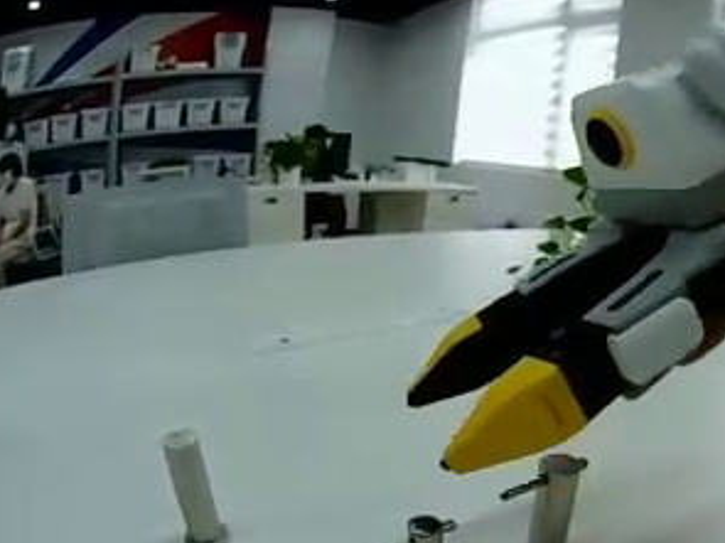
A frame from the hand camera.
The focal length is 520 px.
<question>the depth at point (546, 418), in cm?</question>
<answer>16.2</answer>
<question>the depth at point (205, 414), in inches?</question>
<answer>15.6</answer>
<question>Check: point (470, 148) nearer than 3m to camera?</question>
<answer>No</answer>
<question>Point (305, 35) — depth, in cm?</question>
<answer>521.3</answer>
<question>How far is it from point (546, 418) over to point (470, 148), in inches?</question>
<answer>170.6</answer>
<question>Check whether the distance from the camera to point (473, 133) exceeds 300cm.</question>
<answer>Yes</answer>
